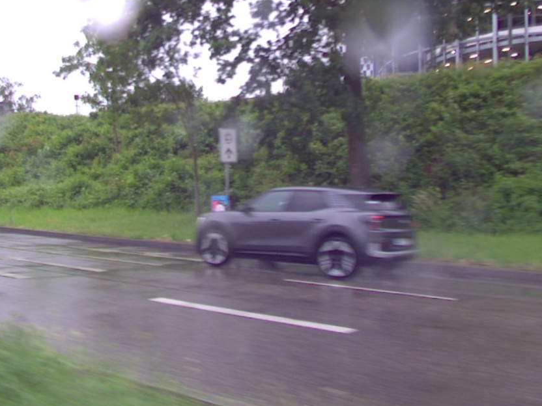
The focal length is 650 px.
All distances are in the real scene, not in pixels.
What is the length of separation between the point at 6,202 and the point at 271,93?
18.1 metres

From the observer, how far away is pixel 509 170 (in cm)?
2200

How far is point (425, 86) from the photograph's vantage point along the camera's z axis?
29.3 m

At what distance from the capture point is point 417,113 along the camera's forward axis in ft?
91.0

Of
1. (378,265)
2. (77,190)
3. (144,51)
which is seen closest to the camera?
(378,265)

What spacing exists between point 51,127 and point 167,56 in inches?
1175

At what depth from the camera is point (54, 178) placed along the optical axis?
35.5 meters

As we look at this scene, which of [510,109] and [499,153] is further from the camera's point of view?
[510,109]

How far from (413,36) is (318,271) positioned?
12.3 m

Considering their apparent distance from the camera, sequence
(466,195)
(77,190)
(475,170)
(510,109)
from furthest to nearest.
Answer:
(77,190), (510,109), (475,170), (466,195)

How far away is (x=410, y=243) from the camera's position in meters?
10.5

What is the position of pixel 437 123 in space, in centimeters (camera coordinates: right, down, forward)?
(635, -302, 2561)

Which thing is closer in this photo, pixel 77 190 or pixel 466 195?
pixel 466 195

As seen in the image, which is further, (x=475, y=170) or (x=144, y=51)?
(x=475, y=170)

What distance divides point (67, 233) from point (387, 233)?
1318cm

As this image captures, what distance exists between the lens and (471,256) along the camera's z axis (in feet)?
42.6

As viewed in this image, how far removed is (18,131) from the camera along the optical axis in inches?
1864

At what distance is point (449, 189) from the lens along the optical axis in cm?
2269

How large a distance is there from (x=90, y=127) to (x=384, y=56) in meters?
28.7

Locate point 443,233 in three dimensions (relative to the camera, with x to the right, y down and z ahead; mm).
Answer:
(2788, 464, 10937)

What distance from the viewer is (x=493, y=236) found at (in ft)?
59.2

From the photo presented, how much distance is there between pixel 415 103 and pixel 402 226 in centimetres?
1928

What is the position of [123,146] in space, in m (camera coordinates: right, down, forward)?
(-8.85, -3.30, 38.17)
